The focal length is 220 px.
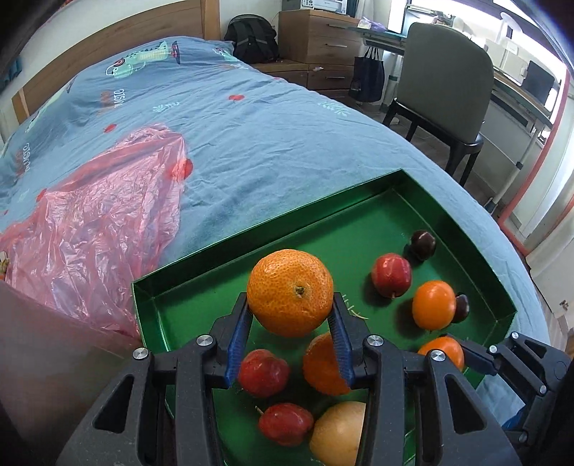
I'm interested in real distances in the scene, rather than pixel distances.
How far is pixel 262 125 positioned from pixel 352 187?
216mm

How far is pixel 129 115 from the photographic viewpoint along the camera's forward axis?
0.421m

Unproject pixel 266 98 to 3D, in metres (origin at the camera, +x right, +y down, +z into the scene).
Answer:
(-0.050, -0.331, 0.427)

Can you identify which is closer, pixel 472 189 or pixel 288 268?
pixel 288 268

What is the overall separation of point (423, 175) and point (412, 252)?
14.3 centimetres

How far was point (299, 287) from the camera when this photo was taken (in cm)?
9.4

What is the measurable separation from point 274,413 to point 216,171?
254 millimetres

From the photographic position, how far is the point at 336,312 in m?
0.097

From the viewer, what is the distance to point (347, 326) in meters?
0.085

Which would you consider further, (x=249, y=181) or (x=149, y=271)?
(x=249, y=181)

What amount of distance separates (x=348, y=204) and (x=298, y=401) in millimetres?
187

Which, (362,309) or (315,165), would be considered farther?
(315,165)

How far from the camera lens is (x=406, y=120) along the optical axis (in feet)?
4.777

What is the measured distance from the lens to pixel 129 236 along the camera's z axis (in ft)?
0.555

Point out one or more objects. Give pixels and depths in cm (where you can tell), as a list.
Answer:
- grey chair [445,90]: 51.8 cm
- blue bedsheet [250,125]: 32.9 cm
- crumpled pink plastic bag [107,214]: 20.2 cm
- black backpack [253,37]

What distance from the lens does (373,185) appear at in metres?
0.218

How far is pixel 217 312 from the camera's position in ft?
0.532

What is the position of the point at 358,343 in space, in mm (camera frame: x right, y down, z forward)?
(27, 38, 75)
